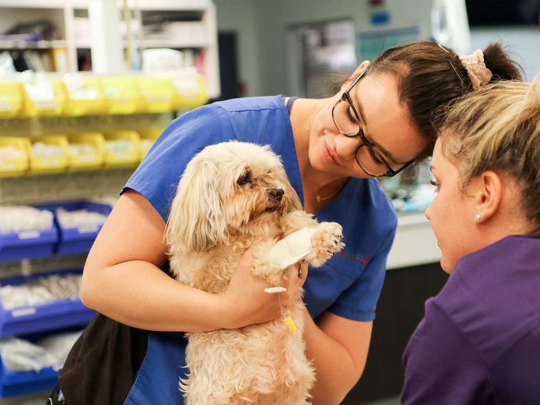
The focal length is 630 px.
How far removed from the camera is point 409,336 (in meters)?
3.70

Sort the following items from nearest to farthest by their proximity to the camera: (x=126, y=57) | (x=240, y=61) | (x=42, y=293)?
(x=42, y=293)
(x=126, y=57)
(x=240, y=61)

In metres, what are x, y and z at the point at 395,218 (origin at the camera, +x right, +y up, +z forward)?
(0.35, -0.05, 1.77)

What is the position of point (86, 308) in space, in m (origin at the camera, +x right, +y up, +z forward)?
(-0.92, -0.53, 3.19)

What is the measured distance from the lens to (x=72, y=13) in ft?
21.1

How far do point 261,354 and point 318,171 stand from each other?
50cm

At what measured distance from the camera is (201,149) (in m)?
1.50

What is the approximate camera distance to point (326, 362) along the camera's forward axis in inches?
64.7

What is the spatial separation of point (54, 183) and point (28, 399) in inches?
44.8

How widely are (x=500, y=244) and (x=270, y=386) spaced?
2.28 feet

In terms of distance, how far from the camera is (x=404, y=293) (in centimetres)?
374

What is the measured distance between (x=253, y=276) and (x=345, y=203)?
1.44 feet

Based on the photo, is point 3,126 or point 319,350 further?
point 3,126

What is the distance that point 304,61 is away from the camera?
406 inches

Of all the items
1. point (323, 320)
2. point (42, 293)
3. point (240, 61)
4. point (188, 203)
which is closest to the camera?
point (188, 203)

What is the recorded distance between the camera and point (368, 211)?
1.71 meters

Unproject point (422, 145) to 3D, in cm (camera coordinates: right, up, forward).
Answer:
(38, 14, 158)

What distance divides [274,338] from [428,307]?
1.83 ft

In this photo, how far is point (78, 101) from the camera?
3090 mm

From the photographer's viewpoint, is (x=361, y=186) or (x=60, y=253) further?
(x=60, y=253)

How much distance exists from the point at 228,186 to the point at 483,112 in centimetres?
61

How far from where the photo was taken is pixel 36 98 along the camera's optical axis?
3.01 metres

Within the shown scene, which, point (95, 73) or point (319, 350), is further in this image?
point (95, 73)
